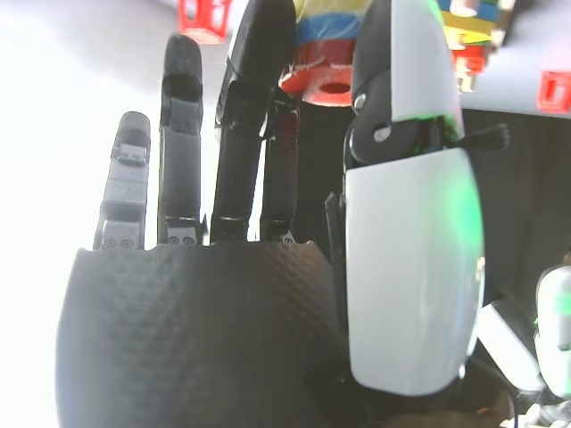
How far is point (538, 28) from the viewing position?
0.230 metres

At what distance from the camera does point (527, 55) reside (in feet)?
0.945

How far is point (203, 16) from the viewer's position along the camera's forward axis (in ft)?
0.742

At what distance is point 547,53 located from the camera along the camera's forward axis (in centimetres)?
27.5

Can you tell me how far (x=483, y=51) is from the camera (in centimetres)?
19.6

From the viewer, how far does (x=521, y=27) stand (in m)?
0.231

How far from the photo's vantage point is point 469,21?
150mm

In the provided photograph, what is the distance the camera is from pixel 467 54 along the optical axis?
0.198 metres
